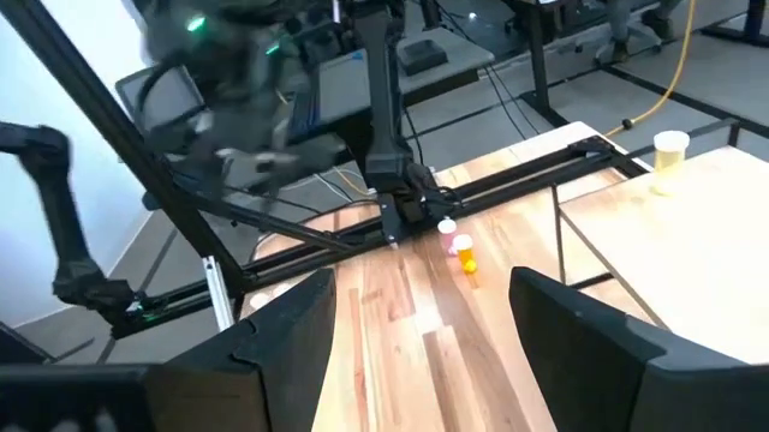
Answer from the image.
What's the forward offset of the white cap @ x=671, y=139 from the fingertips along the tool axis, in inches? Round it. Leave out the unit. 11
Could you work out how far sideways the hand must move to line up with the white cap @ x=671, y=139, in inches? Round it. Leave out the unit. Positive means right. 10
